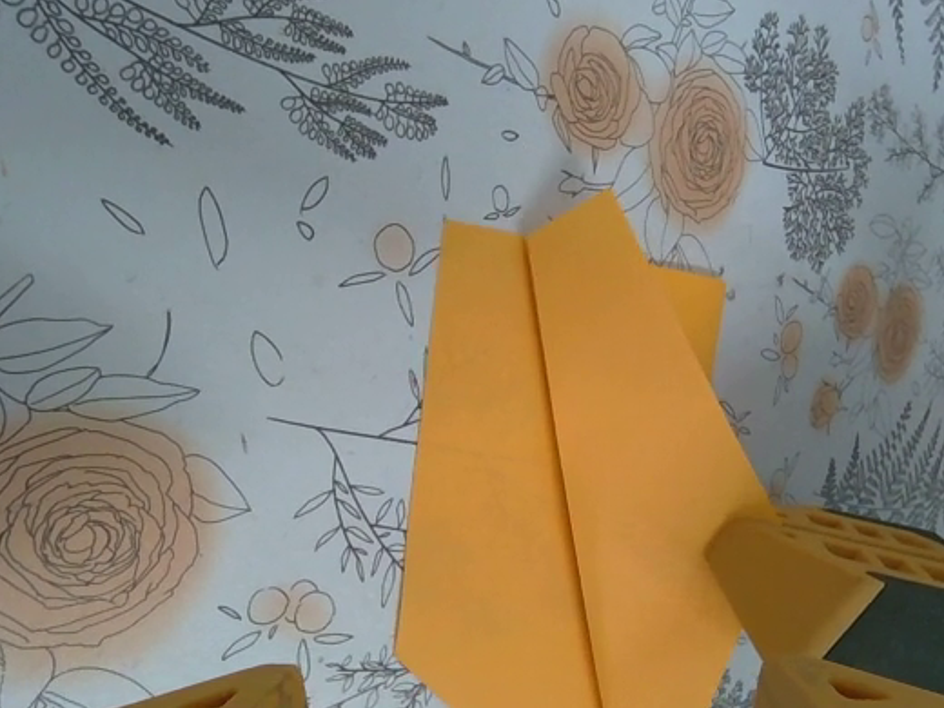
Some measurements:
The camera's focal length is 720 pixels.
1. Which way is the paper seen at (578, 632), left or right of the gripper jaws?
right
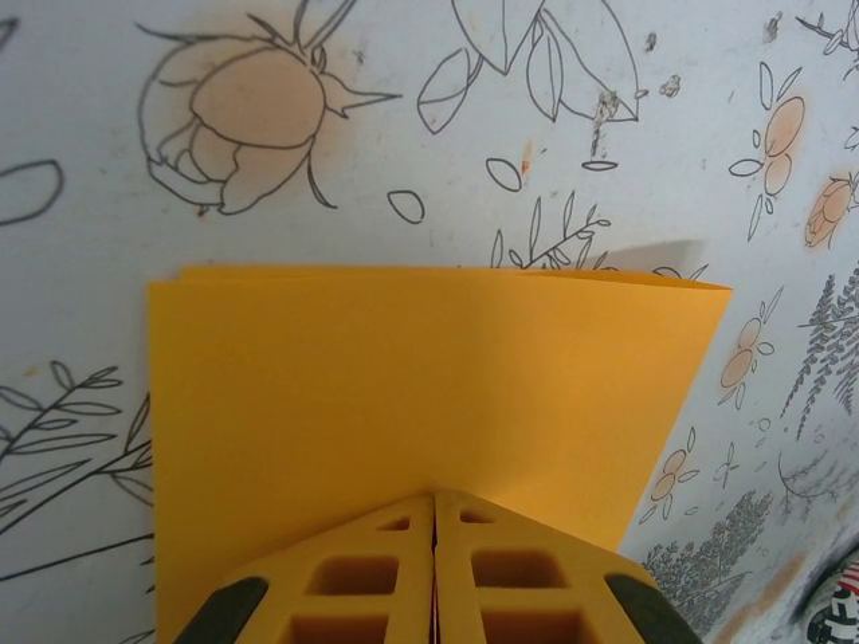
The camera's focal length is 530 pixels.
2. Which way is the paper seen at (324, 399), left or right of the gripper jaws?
left
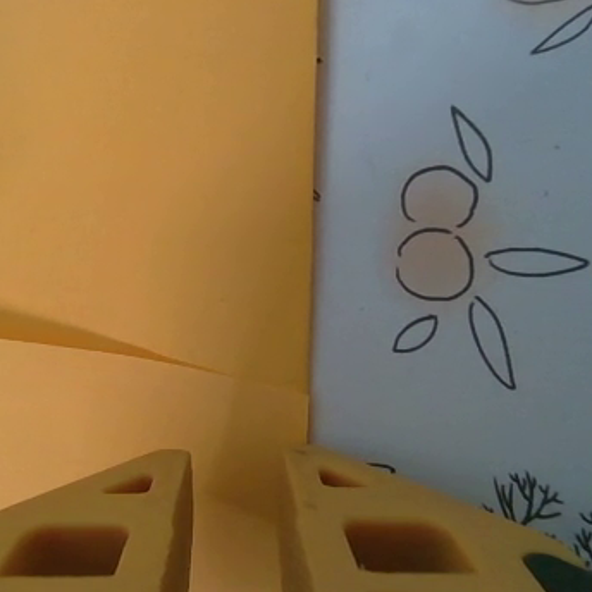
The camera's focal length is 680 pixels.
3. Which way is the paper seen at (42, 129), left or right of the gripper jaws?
left
